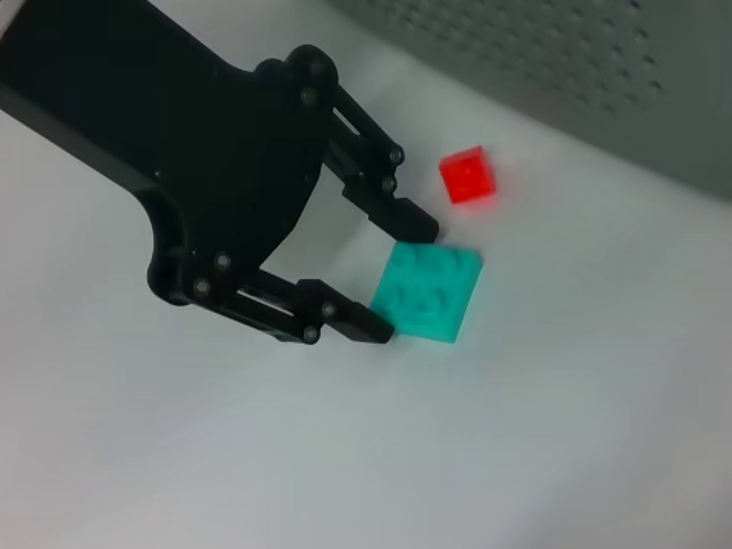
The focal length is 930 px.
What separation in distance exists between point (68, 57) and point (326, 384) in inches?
5.83

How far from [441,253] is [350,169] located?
0.045 metres

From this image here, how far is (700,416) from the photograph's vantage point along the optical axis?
0.263 metres

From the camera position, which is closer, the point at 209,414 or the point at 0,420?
the point at 209,414

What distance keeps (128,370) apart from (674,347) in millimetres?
206

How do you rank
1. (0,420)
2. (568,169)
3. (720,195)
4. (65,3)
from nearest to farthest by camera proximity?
(65,3), (720,195), (568,169), (0,420)

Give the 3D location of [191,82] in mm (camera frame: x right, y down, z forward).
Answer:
(-45, -49, 237)

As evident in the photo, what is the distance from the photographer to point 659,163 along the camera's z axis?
0.951 feet

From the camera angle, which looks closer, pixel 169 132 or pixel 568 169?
pixel 169 132

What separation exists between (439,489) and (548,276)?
0.254 feet

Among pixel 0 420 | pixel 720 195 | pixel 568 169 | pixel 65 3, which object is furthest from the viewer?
pixel 0 420

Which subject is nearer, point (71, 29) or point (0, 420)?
point (71, 29)

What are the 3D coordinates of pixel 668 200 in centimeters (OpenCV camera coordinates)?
(9.7, -2.4, 29.8)

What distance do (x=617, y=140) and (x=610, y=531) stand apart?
11.9cm

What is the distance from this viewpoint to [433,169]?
347 mm

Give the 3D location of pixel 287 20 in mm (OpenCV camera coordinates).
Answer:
(-36, -117, 426)

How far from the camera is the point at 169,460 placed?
337 mm

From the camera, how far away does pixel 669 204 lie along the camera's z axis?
0.975 feet

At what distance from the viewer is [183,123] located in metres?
0.237

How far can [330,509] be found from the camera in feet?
0.982

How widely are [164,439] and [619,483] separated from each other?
165mm

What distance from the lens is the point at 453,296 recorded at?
12.07 inches

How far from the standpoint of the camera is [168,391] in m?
0.352
